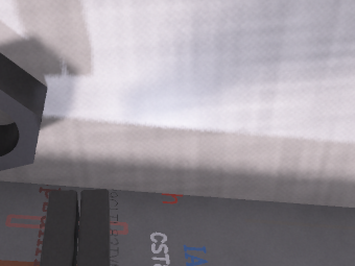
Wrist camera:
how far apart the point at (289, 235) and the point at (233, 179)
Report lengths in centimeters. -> 2.8 cm
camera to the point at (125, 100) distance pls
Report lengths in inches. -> 6.1 in
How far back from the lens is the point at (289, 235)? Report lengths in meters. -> 0.180 m
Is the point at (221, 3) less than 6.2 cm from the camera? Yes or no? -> no
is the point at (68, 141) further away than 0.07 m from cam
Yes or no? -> yes
